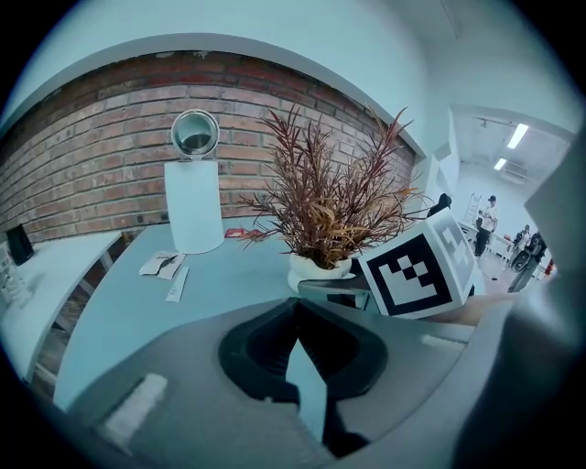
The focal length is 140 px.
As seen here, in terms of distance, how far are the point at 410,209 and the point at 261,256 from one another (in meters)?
1.647

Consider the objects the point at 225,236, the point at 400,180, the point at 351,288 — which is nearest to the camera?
the point at 351,288

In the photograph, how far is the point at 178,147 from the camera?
0.278m

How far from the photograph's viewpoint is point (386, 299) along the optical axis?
0.337ft

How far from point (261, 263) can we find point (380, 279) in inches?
10.24

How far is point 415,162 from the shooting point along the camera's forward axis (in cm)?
109.3

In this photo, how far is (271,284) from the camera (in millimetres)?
261

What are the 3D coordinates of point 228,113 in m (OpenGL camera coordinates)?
(-0.248, 0.450, -0.398)

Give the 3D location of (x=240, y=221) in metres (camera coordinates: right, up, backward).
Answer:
(-0.215, 0.043, -0.533)

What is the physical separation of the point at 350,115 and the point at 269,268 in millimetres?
887

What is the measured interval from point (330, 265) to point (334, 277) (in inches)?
0.91

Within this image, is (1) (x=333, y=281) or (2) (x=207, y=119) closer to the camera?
(1) (x=333, y=281)

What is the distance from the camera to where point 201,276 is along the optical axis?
0.246 meters

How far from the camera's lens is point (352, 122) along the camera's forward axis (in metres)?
0.637

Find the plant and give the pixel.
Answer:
(330, 205)

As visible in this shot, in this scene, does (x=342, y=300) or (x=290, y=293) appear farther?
(x=290, y=293)

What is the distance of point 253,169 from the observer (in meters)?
0.534

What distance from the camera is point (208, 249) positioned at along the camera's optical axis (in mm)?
323
